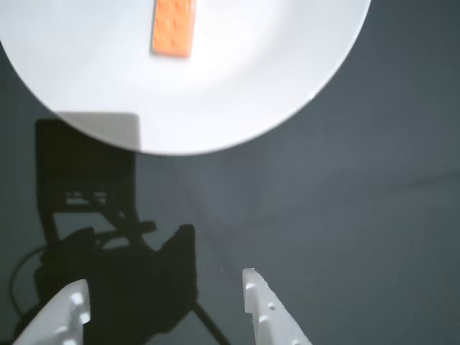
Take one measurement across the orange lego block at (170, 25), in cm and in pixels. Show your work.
True size ≈ 1.9 cm
Endpoints: (153, 24), (193, 28)
Size in pixels = √((193 - 153)² + (28 - 24)²) = 40 px
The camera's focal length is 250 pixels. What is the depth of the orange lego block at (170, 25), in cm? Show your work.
Depth = focal length · true size / size in pixels = 250 · 1.9 / 40 = 11.9 cm
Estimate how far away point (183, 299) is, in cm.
14.4
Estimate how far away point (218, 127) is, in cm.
11.9
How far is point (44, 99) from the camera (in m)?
0.114
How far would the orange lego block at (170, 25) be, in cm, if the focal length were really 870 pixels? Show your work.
Depth = focal length · true size / size in pixels = 870 · 1.9 / 40 = 41.3 cm
